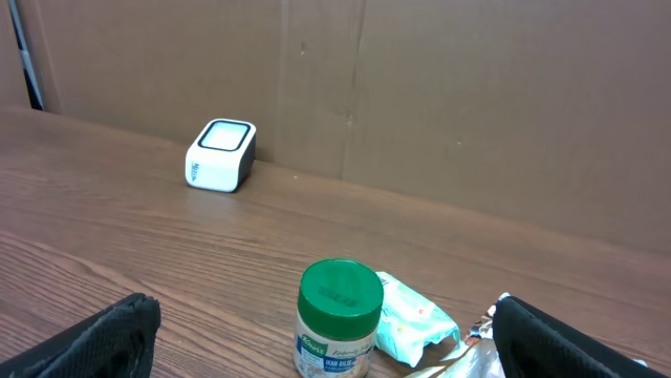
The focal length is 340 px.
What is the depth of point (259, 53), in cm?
62.6
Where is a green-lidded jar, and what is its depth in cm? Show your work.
Location: (341, 292)
Edges: (298, 316), (377, 322)
Size in the image = sqrt((377 - 298)**2 + (322 - 316)**2) = 79 px
Physical size ~ 5.8 cm
Distance = focal length * physical size / size in the image = 340 * 5.8 / 79 = 25.0 cm
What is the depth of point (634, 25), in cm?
45.0
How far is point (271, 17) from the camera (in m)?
0.594
